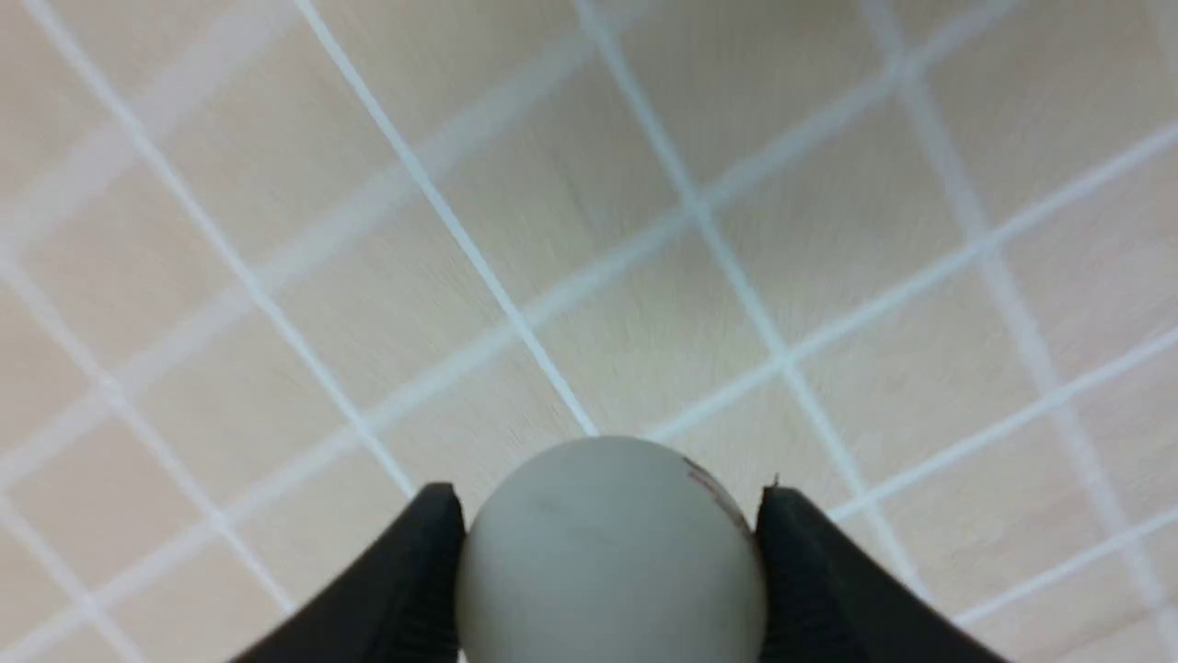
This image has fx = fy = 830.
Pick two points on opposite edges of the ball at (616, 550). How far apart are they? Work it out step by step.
Real size ~ 3.5 cm
Edges: (463, 550), (757, 550)
Apparent size = 757 - 463 = 294 px
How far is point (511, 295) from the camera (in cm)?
17.9
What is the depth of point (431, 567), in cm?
9.6
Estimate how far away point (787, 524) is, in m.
0.10
